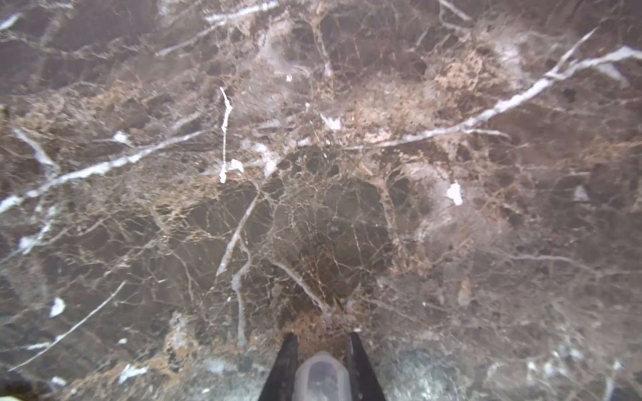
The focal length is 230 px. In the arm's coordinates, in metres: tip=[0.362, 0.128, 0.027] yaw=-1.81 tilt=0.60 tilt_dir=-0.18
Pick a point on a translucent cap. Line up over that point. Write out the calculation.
Translucent cap: at (319, 377)
Going straight down, the gripper lands at: (318, 313)
Error right in the image ≈ 0.001 m
Error up in the image ≈ -0.025 m
Image right, in the arm's axes = (cos(yaw), sin(yaw)) = (cos(-1.81), sin(-1.81)) = (-0.237, -0.972)
Image up, in the arm's axes = (-sin(yaw), cos(yaw)) = (0.972, -0.237)
Move = error right * image right + error up * image up = 0.001 * (-0.237, -0.972) + (-0.025) * (0.972, -0.237) = (-0.025, 0.005) m
Goal = tip + move = (0.362, 0.128) + (-0.025, 0.005) = (0.337, 0.133) m
Length of the move = sqrt((-0.025)^2 + 0.005^2) = 0.025 m
Lined up before moving (within 0.02 m)? 0.025 >= 0.02, so no
